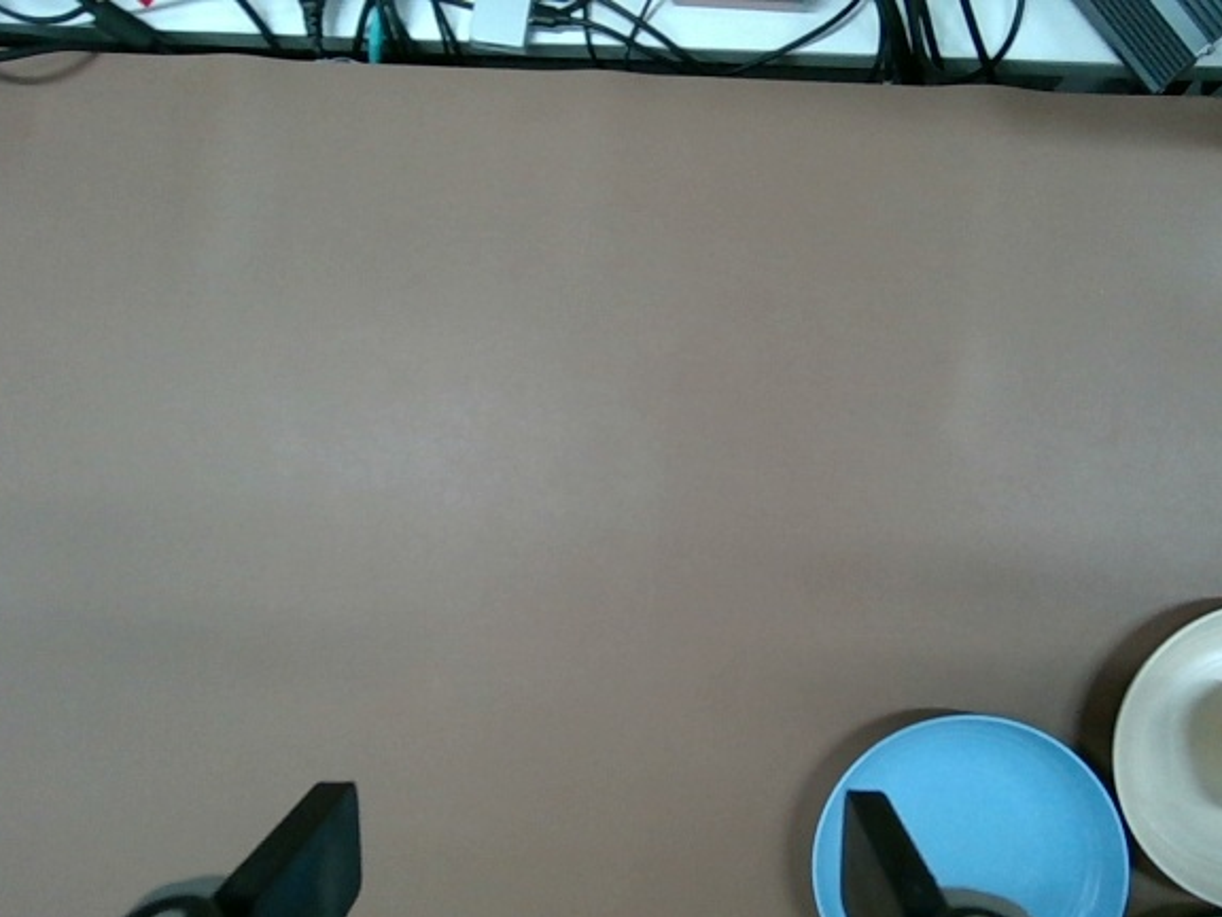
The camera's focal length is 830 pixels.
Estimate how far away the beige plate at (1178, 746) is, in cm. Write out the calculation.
Real span ≈ 18.7 cm
Opposite edges: (1218, 610), (1218, 905)
Span in pixels = 905 - 610 = 295 px
Distance = focal length * real span / span in pixels = 830 * 18.7 / 295 = 52.6 cm
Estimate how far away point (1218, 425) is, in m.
0.532
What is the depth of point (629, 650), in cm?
55.3
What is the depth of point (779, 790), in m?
0.547
